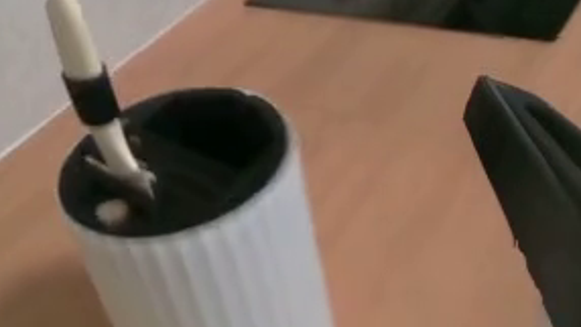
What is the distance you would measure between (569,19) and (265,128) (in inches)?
21.21

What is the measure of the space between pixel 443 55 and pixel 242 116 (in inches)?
16.40

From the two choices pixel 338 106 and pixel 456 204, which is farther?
pixel 338 106

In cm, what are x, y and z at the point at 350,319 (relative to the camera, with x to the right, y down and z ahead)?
(4.1, 11.3, 50.3)

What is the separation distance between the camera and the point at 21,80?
2.457 ft

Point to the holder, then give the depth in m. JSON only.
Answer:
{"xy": [210, 309], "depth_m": 0.381}

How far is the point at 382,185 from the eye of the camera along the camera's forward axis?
2.022 ft

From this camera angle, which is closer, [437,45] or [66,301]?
[66,301]

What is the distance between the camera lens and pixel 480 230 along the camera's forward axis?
561 mm

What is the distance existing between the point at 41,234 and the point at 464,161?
15.71 inches

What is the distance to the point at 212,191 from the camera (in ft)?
1.21

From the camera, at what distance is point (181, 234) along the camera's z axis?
0.35 meters

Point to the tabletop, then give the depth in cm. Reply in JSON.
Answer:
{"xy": [421, 147], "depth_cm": 65.6}

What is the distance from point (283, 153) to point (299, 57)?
1.567 ft

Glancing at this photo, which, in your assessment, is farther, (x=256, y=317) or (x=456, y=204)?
(x=456, y=204)

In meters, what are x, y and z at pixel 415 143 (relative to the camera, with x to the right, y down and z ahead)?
(0.114, -0.020, 0.660)

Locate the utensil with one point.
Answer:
[82, 76]

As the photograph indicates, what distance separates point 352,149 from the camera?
66.6cm

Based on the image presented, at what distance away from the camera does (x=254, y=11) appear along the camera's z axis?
95.3cm

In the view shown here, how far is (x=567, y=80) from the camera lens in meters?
0.71
